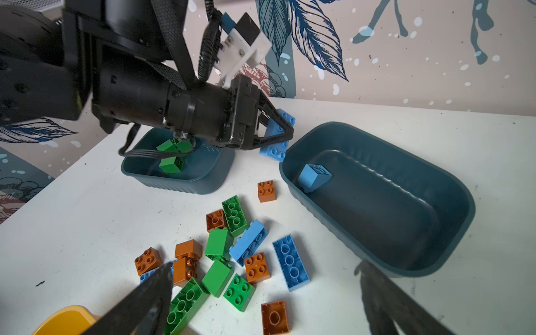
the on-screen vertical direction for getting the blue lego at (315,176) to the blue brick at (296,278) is down
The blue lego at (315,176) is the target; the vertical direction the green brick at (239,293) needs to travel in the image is up.
